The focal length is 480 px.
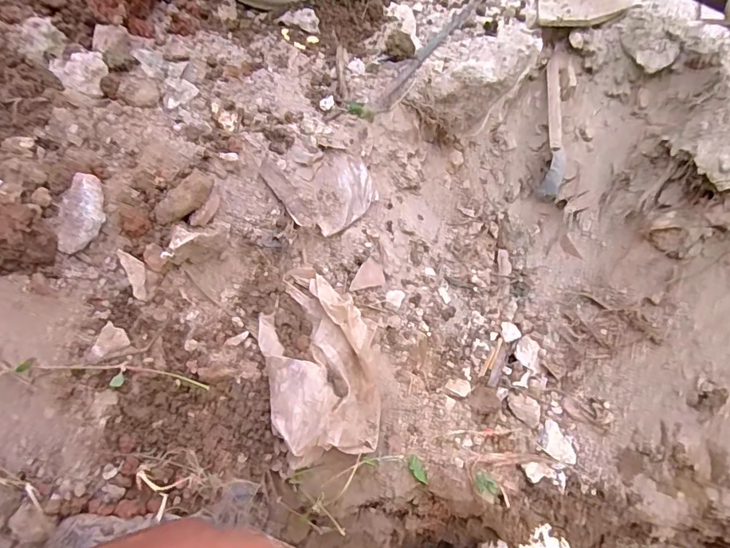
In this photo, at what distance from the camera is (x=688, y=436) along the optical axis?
0.513 meters

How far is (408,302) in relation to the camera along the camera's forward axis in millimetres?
577

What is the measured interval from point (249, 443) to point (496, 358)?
30.1 centimetres

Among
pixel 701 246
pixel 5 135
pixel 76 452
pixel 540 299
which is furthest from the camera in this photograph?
pixel 540 299

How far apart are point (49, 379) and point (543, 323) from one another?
0.526 meters

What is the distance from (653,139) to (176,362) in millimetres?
575

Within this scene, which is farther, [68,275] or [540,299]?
[540,299]

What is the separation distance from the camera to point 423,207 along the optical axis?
613mm

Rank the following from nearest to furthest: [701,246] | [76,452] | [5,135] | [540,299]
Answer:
[76,452], [5,135], [701,246], [540,299]

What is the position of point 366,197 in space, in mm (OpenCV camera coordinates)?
(2, -91, 567)

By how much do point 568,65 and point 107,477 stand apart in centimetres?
66.4

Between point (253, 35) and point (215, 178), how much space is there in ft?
0.774

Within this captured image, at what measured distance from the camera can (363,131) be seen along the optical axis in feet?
1.864

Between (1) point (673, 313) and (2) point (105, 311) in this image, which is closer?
(2) point (105, 311)

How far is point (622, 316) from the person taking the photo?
0.555 m

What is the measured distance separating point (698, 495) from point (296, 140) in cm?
59.2

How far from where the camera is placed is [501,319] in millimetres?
606

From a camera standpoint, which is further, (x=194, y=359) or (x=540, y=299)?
(x=540, y=299)

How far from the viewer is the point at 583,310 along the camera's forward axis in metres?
0.582

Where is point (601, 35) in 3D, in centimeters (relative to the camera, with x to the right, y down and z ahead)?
(28.5, -28.8, 57.9)

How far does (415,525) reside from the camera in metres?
0.569

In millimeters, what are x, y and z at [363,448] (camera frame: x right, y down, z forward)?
(-1, 176, 486)

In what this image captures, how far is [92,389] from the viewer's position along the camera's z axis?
0.420 m
